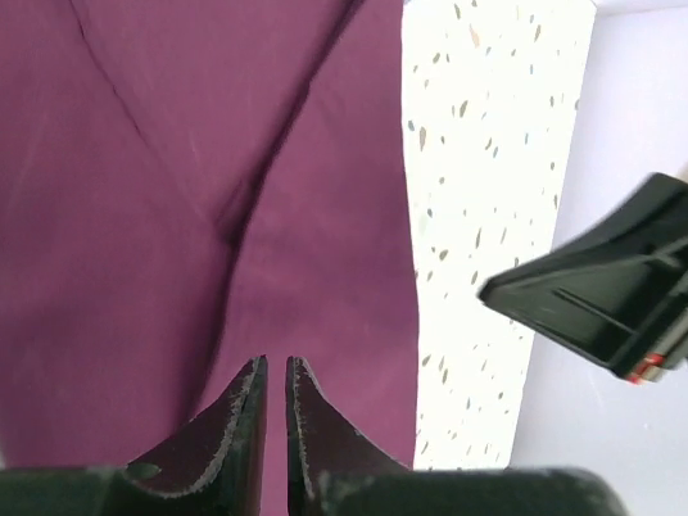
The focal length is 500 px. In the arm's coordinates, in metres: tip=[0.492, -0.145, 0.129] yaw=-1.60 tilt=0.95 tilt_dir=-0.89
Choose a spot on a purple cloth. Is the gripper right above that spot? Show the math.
Purple cloth: pixel (162, 149)
Spot straight below the gripper: (111, 290)
Error right in the picture: about 0.033 m
Error up in the picture: about 0.058 m
Picture right, in the arm's axes = (cos(yaw), sin(yaw)) = (cos(-1.60), sin(-1.60)) = (-0.029, -1.000)
Picture up, in the arm's axes = (-sin(yaw), cos(yaw)) = (1.000, -0.029)
Move = error right * picture right + error up * picture up = 0.033 * (-0.029, -1.000) + 0.058 * (1.000, -0.029) = (0.057, -0.035) m
Target = tip + move = (0.492, -0.145) + (0.057, -0.035) = (0.549, -0.180) m
Distance to move = sqrt(0.057^2 + (-0.035)^2) = 0.067 m
Lined up (within 0.02 m)? 0.067 >= 0.02, so no
